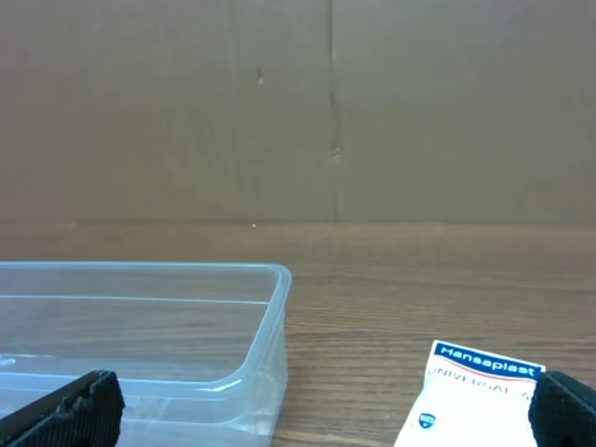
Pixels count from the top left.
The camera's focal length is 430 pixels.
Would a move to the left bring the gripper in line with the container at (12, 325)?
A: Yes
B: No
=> A
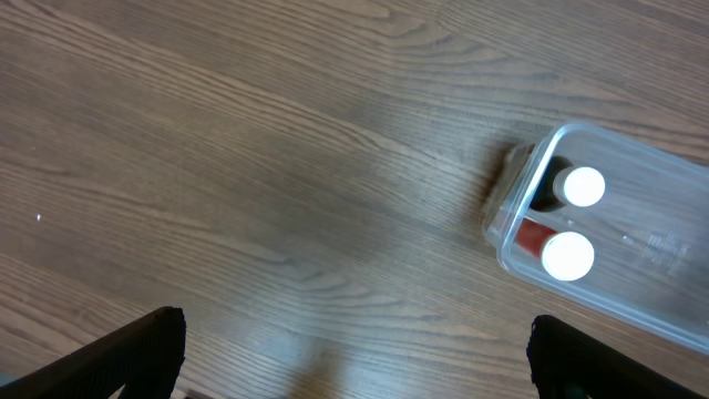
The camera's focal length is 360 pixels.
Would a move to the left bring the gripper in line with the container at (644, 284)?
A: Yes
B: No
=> B
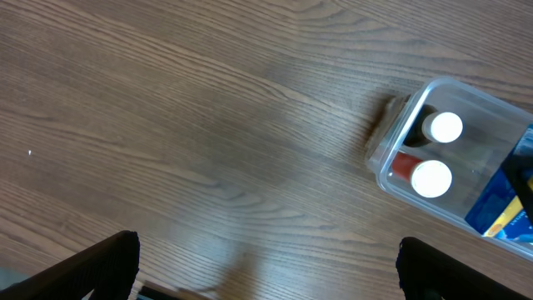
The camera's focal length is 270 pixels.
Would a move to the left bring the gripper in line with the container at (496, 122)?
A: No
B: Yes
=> A
